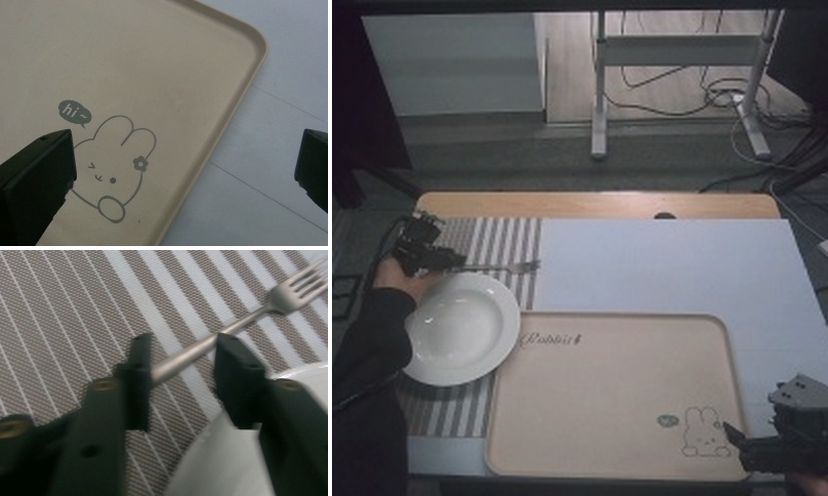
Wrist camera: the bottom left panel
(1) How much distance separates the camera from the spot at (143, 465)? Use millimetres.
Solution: 125 millimetres
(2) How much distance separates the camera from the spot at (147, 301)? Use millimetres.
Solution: 152 millimetres
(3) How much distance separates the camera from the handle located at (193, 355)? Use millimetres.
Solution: 144 millimetres
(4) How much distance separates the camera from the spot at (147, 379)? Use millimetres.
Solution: 82 millimetres
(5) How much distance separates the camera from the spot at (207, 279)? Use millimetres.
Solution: 160 millimetres
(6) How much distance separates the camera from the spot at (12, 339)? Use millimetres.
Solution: 139 millimetres
